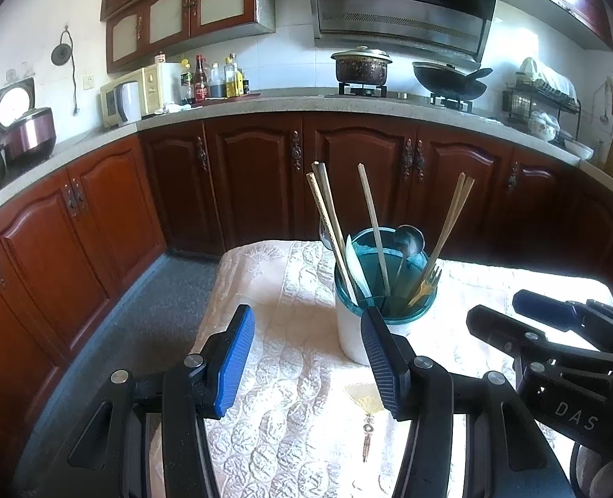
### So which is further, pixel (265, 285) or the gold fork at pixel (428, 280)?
pixel (265, 285)

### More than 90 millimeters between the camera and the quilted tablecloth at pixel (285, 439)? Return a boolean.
true

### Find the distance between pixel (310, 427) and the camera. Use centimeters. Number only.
24.0

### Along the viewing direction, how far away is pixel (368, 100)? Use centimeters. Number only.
72.7

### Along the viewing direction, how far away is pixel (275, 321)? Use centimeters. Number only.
35.7

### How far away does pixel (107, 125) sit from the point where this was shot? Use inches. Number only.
41.4

